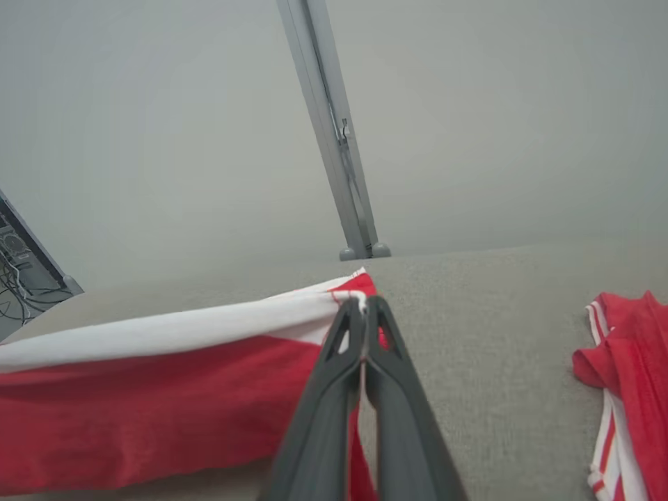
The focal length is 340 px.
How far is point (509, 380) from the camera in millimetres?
233

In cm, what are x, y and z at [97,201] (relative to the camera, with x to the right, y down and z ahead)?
(-62.4, -12.8, 95.8)

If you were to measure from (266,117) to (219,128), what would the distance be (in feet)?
0.365

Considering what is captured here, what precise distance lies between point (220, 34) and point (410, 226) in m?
0.492

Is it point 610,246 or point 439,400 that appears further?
point 610,246

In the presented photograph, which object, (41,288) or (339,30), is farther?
(41,288)

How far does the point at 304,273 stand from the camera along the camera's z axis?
0.472m

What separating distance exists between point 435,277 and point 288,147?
1.482ft

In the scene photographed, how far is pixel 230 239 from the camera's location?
0.884 m

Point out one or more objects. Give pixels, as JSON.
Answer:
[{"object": "fabric", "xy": [124, 389]}]

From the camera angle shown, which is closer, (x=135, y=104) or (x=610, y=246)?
(x=610, y=246)

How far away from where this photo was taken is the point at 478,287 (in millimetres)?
342

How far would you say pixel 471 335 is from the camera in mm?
281

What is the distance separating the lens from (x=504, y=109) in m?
0.562

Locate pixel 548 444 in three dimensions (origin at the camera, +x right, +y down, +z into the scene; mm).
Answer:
(129, 116, 188)

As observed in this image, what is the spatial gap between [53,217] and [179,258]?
41.0cm

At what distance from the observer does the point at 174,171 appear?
32.59 inches

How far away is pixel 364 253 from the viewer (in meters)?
0.796
